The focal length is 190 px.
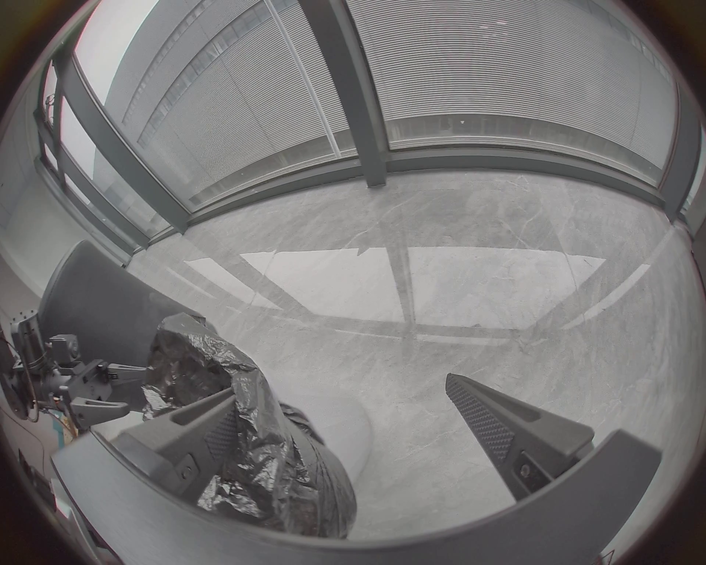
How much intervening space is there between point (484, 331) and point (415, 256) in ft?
0.68

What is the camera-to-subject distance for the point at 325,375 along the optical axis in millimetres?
344

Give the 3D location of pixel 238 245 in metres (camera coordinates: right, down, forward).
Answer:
(-0.458, -0.148, 0.690)

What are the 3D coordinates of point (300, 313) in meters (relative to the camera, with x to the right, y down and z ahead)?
(-0.122, 0.071, 0.432)

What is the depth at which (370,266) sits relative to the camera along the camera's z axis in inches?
17.05

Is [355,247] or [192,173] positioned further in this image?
[192,173]

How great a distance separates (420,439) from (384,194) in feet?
1.97

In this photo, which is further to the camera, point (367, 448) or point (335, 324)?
point (335, 324)

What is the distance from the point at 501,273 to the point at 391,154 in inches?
20.29

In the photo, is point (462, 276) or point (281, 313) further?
point (281, 313)

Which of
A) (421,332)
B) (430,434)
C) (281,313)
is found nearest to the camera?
(430,434)

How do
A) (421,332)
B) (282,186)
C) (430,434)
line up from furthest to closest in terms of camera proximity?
(282,186)
(421,332)
(430,434)

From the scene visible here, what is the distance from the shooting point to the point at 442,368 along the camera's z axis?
28.8 cm

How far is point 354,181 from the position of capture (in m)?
0.64

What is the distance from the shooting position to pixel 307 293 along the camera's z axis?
453 mm

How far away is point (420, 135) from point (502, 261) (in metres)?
0.47

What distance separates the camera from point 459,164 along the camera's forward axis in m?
0.50

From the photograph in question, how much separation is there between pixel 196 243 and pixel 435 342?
1.27 metres

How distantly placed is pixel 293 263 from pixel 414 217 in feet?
1.15

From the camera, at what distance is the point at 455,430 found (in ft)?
0.76

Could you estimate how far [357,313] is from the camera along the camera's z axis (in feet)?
1.27

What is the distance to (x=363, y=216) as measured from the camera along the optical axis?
52.4cm

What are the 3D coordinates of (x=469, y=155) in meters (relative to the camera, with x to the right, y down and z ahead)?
(0.355, -0.388, 0.462)
